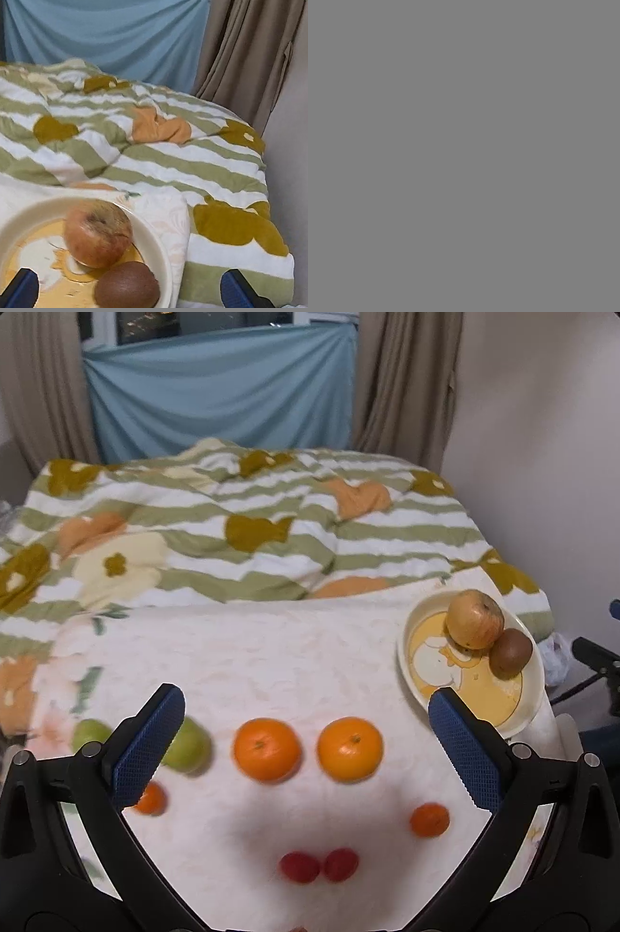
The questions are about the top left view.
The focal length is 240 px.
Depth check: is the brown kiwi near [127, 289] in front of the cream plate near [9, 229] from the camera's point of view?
Yes.
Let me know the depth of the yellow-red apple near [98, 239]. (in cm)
20
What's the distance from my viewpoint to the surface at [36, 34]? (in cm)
132
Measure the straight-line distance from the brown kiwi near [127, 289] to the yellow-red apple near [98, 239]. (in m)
0.05
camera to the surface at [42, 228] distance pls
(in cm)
26
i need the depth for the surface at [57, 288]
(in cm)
21
